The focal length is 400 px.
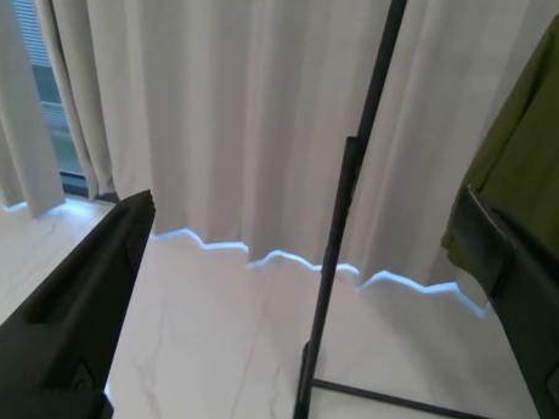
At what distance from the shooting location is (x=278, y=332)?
1246mm

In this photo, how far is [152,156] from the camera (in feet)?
4.597

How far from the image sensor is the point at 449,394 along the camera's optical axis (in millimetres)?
1116

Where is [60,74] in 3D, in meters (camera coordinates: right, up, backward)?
(-0.766, 0.471, -1.353)

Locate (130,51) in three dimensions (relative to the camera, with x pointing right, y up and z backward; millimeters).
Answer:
(-475, 504, -1245)

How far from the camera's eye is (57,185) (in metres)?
1.619

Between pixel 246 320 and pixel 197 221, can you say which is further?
pixel 197 221

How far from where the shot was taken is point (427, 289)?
1.468 meters

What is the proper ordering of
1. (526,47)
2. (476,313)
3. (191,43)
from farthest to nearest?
(476,313) → (191,43) → (526,47)

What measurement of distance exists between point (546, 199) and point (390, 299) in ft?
2.666

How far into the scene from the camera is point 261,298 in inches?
53.75

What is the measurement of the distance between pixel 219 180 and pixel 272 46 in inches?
19.78

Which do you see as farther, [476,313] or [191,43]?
[476,313]

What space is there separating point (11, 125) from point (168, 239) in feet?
2.281

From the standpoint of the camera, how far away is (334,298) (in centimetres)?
139.2

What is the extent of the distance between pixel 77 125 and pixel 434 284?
147.4cm

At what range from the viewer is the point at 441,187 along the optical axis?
1.291m

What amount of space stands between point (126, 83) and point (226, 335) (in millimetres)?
906

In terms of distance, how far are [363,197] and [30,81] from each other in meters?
1.251

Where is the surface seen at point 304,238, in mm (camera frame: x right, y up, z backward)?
(94, -112, -1502)

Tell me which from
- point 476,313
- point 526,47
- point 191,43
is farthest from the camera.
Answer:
point 476,313

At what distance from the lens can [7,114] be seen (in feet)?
4.487

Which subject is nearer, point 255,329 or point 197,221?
point 255,329
